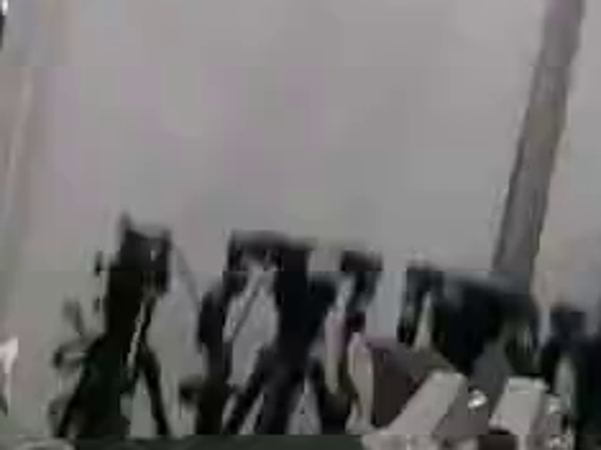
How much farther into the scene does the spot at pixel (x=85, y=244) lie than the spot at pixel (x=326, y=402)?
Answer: ~0.22 m
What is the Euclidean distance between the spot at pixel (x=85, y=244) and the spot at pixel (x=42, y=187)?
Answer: ~0.14 m
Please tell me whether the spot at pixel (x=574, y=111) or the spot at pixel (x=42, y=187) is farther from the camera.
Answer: The spot at pixel (x=574, y=111)
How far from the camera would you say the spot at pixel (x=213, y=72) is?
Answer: ~1.67 m
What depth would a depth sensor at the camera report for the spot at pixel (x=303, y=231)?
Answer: ~1.77 m
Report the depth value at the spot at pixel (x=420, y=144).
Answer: ~1.83 m
